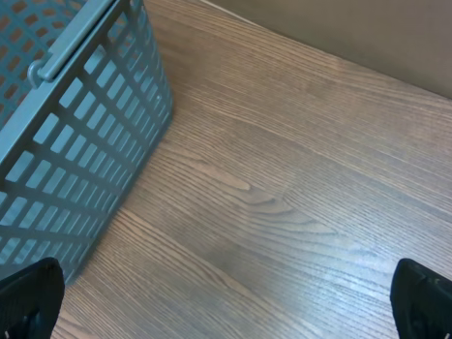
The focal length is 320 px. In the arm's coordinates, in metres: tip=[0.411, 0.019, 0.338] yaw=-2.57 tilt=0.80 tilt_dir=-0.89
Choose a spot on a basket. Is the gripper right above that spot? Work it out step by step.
Basket: pixel (41, 93)
Where the gripper would land: (247, 277)
Gap right in the image ≈ -0.137 m
Gap up in the image ≈ 0.120 m
Image right, in the arm's axes = (cos(yaw), sin(yaw)) = (cos(-2.57), sin(-2.57)) = (-0.841, -0.541)
Image up, in the arm's axes = (-sin(yaw), cos(yaw)) = (0.541, -0.841)
Move = gap right * image right + gap up * image up = -0.137 * (-0.841, -0.541) + 0.120 * (0.541, -0.841) = (0.180, -0.027) m
Goal = tip + move = (0.411, 0.019) + (0.180, -0.027) = (0.591, -0.008) m
Distance to move = sqrt(0.180^2 + (-0.027)^2) = 0.182 m
Lined up (within 0.02 m)? 0.182 >= 0.02, so no
